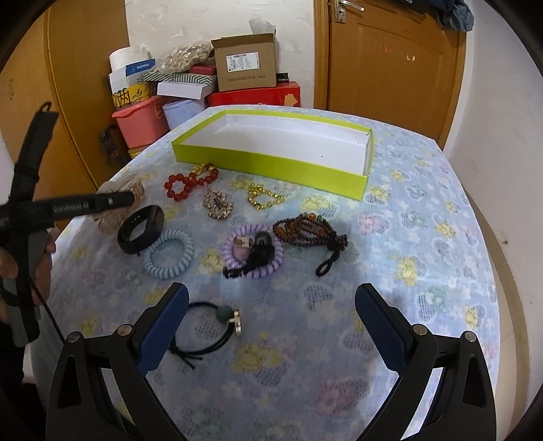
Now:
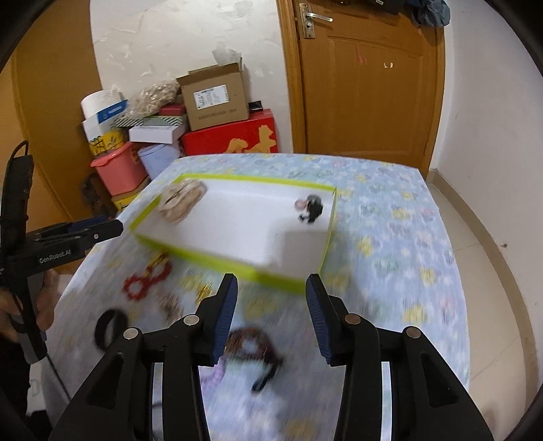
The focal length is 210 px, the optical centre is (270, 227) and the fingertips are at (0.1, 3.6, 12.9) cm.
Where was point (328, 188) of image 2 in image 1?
[364, 129]
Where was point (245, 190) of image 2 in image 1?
[287, 126]
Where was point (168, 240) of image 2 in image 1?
[217, 146]
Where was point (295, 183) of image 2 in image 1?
[334, 122]
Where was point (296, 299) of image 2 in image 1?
[347, 200]
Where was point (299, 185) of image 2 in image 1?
[338, 124]
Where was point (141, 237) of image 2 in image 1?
[186, 147]
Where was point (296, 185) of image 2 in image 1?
[334, 124]
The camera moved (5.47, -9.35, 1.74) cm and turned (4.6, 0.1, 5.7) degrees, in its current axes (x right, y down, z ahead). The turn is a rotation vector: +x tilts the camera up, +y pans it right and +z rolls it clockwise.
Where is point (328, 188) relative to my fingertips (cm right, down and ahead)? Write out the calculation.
Match in image 1: (364, 129)
Lens distortion: too large to triangulate
Depth: about 27.5 cm
Right of the camera: about 7.9 cm
Down from the camera: about -5.4 cm
From the fingertips = (right, down, depth) - fingertips = (7.9, -5.4, 27.5) - (0.1, 3.6, 12.9) = (7.8, -9.0, 14.6) cm
Between the fingers? no
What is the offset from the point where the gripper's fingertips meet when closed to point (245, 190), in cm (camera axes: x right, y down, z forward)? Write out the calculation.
Match in image 1: (287, 126)
Lens distortion: too large to triangulate
Depth: about 33.2 cm
Right of the camera: about -4.0 cm
Down from the camera: about -6.0 cm
From the fingertips = (right, down, depth) - fingertips = (-4.0, -6.0, 33.2) - (0.1, 3.6, 12.9) = (-4.1, -9.6, 20.3) cm
Between the fingers? no
